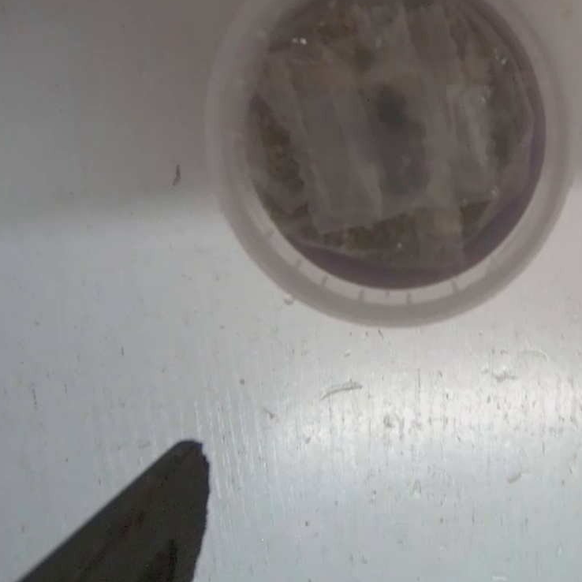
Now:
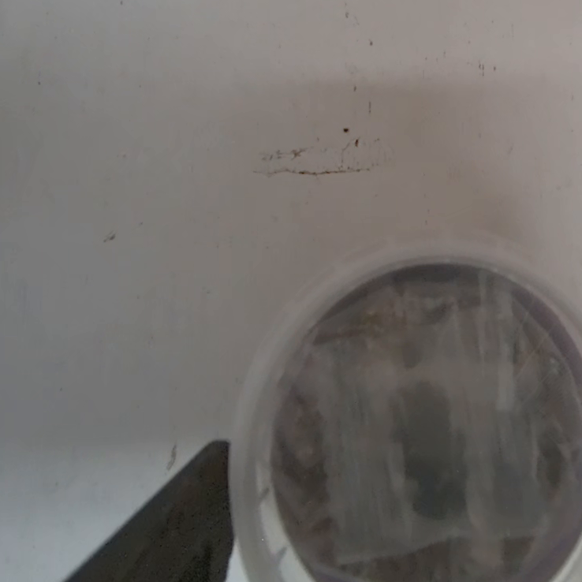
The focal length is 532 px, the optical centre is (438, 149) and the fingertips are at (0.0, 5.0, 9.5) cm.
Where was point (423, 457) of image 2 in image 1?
[386, 146]
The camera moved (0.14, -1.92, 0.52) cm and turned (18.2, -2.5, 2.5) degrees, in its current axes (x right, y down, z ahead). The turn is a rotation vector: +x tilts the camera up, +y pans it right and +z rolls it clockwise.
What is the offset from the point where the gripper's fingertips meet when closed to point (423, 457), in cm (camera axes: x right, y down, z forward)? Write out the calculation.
Match in image 1: (386, 146)
Lens distortion: small, but non-square pixels can throw off triangulation
Estimated depth ≈ 9.8 cm
Right of the camera ≈ -0.3 cm
Down from the camera ≈ 5.3 cm
From the fingertips = (right, down, depth) - fingertips = (-0.3, 5.3, 9.8) - (0.0, 5.0, 9.5) = (-0.3, 0.3, 0.3) cm
Between the fingers? yes
